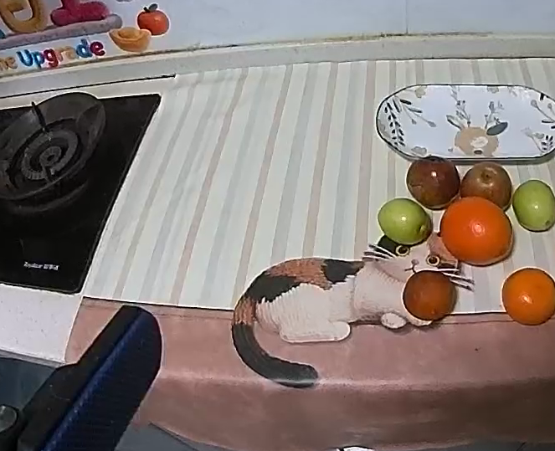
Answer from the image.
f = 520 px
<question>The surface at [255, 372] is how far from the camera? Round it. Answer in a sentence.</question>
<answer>The surface at [255, 372] lies at roughly 0.54 meters from the camera.</answer>
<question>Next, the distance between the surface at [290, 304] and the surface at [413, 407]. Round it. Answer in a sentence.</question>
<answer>The 3D distance between the surface at [290, 304] and the surface at [413, 407] comes to 0.18 meters.</answer>
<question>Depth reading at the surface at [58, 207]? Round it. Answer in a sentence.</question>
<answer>Seen from the camera, the surface at [58, 207] lies at a depth of 0.76 meters.</answer>
